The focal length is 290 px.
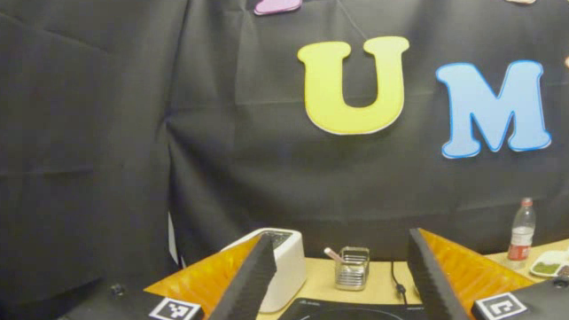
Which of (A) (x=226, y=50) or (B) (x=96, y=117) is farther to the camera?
(A) (x=226, y=50)

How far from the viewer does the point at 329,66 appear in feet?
2.761

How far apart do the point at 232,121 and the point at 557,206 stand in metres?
1.150

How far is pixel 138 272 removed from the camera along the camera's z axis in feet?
2.727

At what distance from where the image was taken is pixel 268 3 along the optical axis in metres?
0.948

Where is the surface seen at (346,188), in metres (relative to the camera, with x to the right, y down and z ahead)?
(0.184, 0.101, 0.845)

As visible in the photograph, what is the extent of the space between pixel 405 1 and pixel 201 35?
32.02 inches

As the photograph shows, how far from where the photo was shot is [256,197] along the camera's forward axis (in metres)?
0.954

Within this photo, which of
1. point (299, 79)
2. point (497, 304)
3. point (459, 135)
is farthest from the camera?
point (299, 79)

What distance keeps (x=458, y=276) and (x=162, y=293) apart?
0.392 ft

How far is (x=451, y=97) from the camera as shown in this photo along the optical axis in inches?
27.74

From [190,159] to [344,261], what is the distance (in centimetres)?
67.1

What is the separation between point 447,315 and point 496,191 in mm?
832

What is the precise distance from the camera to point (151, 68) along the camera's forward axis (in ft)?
3.130

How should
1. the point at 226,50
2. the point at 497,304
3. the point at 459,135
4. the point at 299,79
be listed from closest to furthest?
1. the point at 497,304
2. the point at 459,135
3. the point at 299,79
4. the point at 226,50

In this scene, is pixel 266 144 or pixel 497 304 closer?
pixel 497 304

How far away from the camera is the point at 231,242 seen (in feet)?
3.323

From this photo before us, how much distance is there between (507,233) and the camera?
0.658m

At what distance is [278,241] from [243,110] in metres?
0.511

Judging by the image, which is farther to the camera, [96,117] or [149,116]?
[149,116]

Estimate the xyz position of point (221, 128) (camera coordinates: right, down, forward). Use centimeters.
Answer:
(-22.5, -12.0, 97.5)

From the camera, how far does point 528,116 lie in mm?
613

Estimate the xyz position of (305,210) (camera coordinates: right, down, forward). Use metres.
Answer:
(0.062, 0.186, 0.900)
